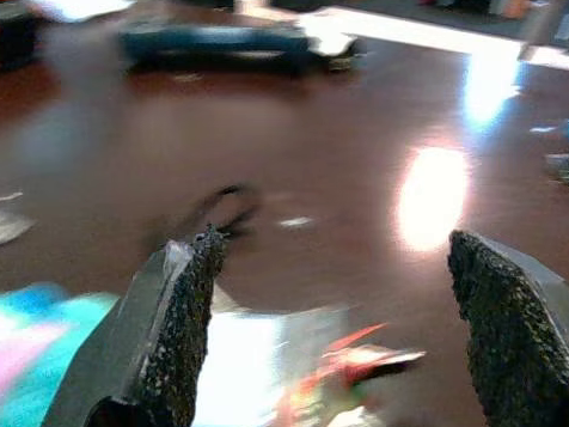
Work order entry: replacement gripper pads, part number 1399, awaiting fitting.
For this image, determine the depth of the point at x=320, y=368. I need it in mm. Digits only.
=> 206
Give me the depth of the spot at pixel x=522, y=107. I need it in mm. Digits only.
=> 478
How far into the scene is the spot at pixel x=166, y=225, counting from the camera, in mm? Digits only.
=> 285
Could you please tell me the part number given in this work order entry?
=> Part number 1399
Compute the depth difference, the spot at pixel x=397, y=132 minus the spot at pixel x=183, y=337. I need it in mm. Digits only.
=> 326
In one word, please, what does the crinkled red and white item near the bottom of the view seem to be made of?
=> Plastic
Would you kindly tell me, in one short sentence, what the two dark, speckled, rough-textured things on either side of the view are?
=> They are the fingers of the gripper.
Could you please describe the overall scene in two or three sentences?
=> The view looks past two dark, rough-textured gripper fingers toward a shiny brown surface with bright reflections on it. Several blurry items are scattered around, including a colourful item at the lower left, something white and red near the bottom, and a dark cylindrical object toward the back.
